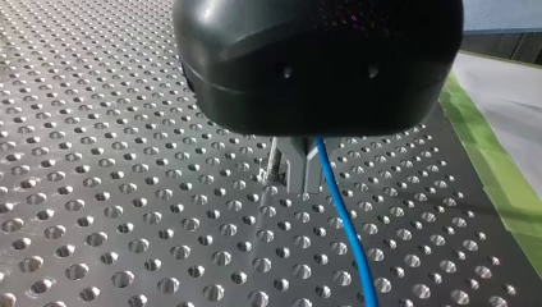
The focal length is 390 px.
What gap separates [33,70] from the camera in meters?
0.318

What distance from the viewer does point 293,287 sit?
7.19 inches

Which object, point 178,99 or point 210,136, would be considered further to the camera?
point 178,99

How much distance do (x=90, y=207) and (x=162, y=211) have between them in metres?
0.037

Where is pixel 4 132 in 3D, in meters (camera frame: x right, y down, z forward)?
(-0.170, -0.021, 0.244)

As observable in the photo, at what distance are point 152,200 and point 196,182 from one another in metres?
0.029

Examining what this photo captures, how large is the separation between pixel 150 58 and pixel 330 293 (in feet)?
0.972

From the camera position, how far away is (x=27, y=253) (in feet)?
0.569

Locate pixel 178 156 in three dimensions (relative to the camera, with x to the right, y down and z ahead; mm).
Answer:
(-64, -6, 256)

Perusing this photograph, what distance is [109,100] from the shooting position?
299 millimetres

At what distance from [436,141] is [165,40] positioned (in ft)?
0.982

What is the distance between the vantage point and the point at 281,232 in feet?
0.694

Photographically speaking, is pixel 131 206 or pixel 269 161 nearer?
pixel 131 206

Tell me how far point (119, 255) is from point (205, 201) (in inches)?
2.26

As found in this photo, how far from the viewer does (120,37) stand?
410 mm

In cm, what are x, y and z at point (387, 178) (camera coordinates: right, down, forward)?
(7.9, 0.9, 27.2)

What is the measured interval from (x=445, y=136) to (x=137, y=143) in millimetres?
257

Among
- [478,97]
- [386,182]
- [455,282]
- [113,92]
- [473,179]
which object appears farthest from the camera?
[478,97]

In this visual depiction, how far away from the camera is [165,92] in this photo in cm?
32.5

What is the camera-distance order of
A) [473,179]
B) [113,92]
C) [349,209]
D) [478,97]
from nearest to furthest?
1. [349,209]
2. [473,179]
3. [113,92]
4. [478,97]

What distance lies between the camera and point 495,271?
0.214 meters

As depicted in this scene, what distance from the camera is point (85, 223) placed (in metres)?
0.197

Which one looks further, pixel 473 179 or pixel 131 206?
pixel 473 179
